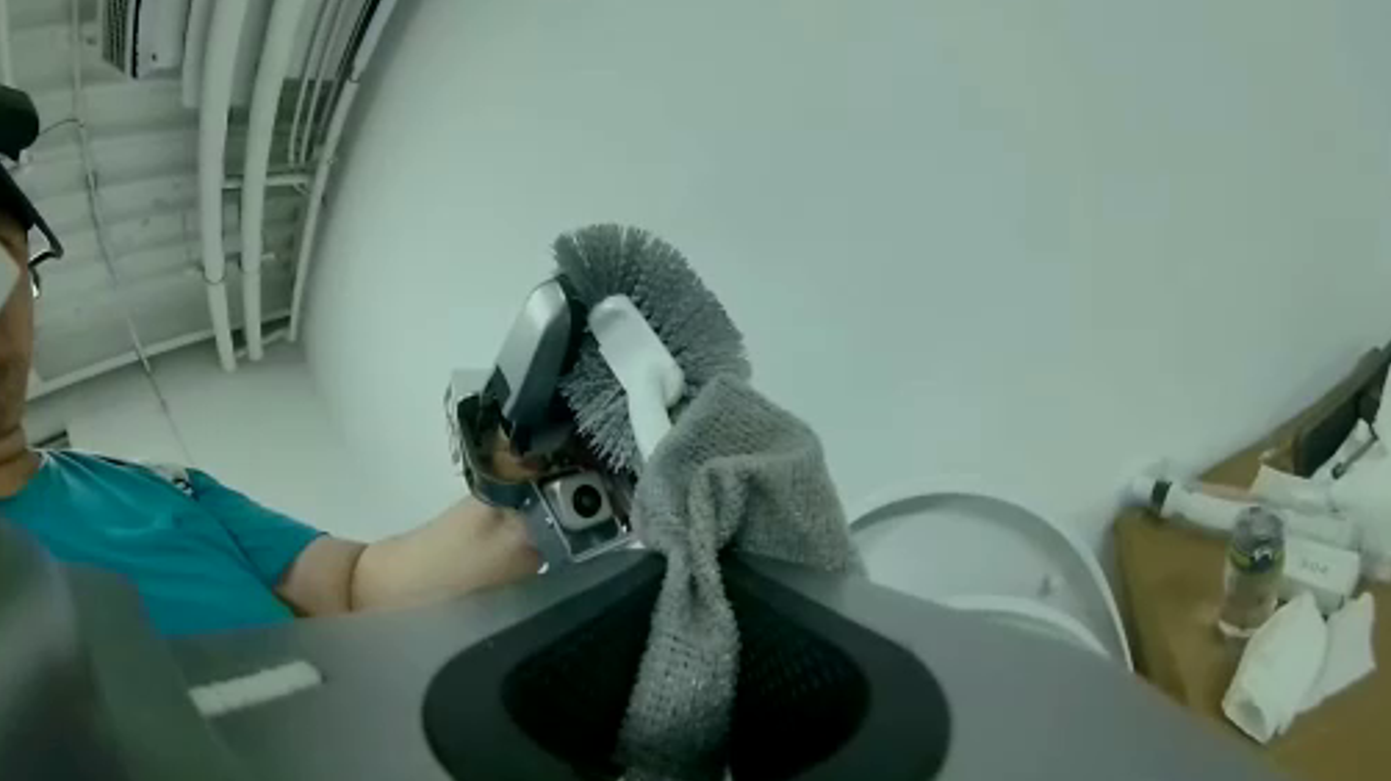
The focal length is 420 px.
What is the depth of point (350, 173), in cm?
116.1
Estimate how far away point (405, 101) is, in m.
0.965
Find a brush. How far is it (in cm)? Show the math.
Pixel: (669, 333)
Edges: (561, 384), (696, 278)
Size in pixels = sqrt((696 - 561)**2 + (384 - 278)**2) = 172 px
True size ~ 8.3 cm
Depth = focal length * true size / size in pixels = 420 * 8.3 / 172 = 20.3 cm
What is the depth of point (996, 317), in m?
0.503
